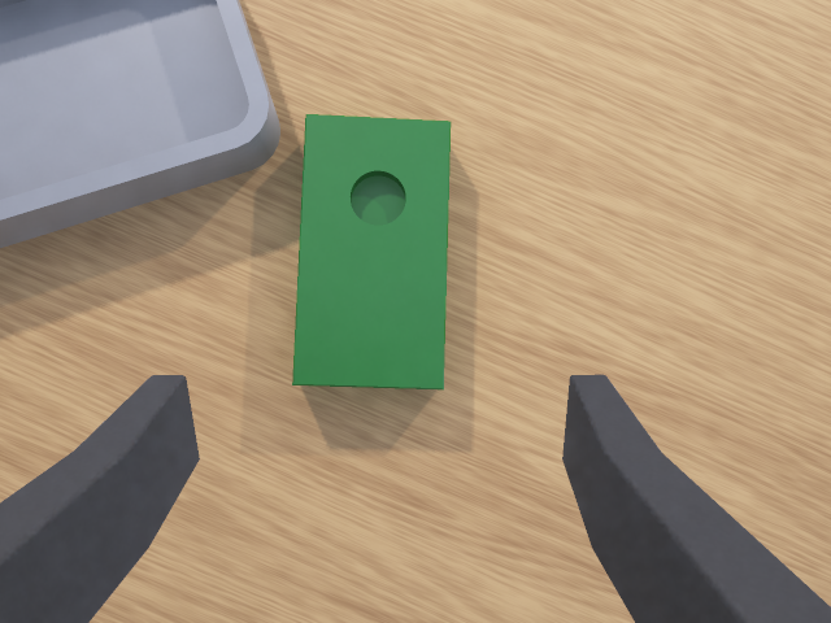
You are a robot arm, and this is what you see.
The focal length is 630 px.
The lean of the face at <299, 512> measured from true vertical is 90 deg.
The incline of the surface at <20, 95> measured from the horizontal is 0 deg.
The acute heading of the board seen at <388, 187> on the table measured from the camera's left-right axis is 88 deg.
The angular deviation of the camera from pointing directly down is 6 deg.
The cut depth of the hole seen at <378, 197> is 6mm.
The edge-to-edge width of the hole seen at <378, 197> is 19mm.
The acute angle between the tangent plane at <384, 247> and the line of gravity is 90 deg.
